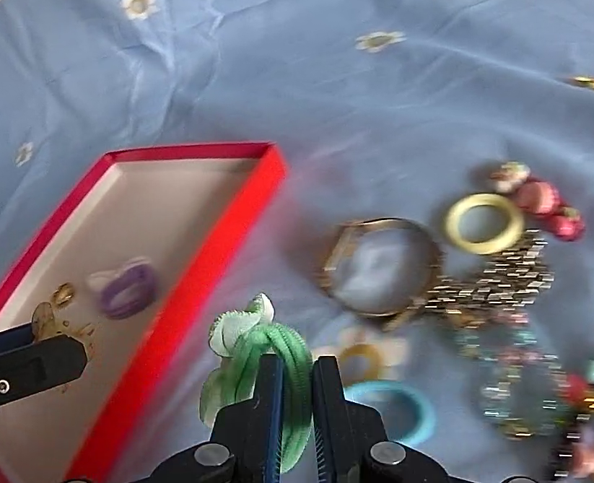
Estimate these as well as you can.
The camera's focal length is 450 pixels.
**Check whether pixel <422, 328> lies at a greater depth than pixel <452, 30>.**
No.

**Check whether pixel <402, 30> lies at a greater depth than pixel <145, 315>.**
Yes.

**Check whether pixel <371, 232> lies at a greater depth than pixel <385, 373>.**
Yes.

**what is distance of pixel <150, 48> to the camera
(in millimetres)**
517

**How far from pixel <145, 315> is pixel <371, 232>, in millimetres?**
154

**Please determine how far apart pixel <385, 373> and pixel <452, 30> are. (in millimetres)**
306

